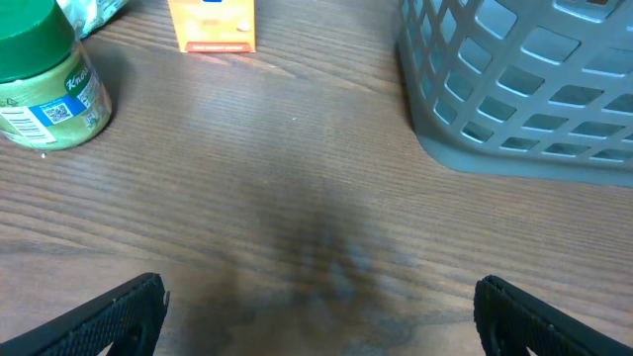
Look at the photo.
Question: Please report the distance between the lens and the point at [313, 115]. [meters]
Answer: ~0.269 metres

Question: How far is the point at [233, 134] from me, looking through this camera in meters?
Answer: ~0.246 metres

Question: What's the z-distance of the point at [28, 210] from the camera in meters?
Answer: ~0.193 metres

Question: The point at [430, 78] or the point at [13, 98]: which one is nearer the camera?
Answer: the point at [13, 98]

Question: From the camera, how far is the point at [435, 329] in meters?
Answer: ~0.189 metres

